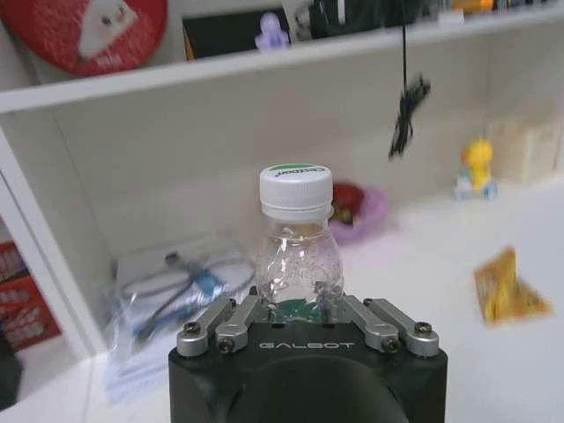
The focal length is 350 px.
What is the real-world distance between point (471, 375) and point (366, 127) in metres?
0.55

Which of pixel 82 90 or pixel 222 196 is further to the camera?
pixel 222 196

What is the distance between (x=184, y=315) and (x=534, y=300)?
1.518ft

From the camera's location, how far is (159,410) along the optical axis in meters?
0.39

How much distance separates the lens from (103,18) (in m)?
0.50

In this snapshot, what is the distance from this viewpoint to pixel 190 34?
0.52 metres

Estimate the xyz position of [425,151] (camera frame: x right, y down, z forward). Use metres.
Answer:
(0.365, -0.156, 0.855)

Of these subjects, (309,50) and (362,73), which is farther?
(362,73)

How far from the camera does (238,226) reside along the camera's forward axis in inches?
29.40

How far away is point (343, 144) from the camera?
0.77 m

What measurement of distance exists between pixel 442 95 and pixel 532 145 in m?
0.22

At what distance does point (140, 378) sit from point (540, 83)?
0.95 metres

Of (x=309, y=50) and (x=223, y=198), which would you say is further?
(x=223, y=198)

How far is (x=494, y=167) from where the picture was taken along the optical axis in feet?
2.69

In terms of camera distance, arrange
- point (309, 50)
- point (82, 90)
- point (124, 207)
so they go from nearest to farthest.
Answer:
point (82, 90), point (309, 50), point (124, 207)

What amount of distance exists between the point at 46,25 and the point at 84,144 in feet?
0.61

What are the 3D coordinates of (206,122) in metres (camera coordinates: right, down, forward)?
(-0.135, -0.172, 0.653)

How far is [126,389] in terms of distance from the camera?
415 mm

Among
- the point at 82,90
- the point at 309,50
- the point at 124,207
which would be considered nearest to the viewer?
the point at 82,90

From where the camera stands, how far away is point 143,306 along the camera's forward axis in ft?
1.61

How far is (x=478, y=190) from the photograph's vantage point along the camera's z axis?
74.3 cm

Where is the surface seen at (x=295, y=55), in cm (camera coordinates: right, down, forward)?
(2.3, -20.8, 45.0)

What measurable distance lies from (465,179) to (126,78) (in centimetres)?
68.4
